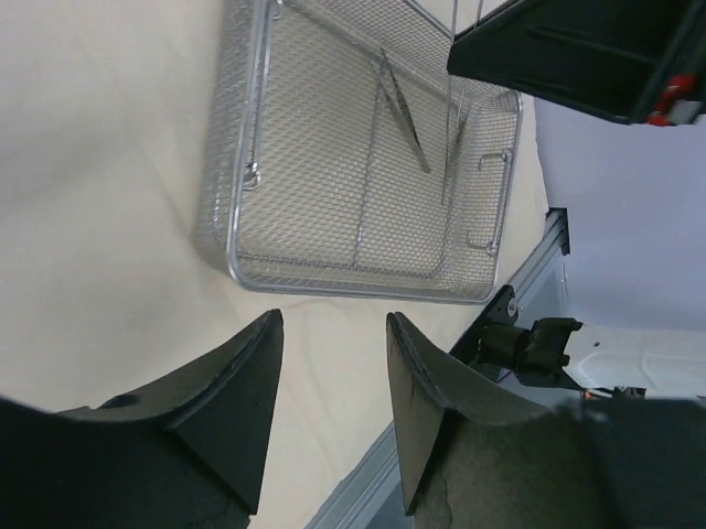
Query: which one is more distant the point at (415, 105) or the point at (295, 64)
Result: The point at (415, 105)
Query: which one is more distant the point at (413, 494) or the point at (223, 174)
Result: The point at (223, 174)
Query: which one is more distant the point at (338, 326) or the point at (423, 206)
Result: The point at (423, 206)
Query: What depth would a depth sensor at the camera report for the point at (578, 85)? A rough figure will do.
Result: 7 inches
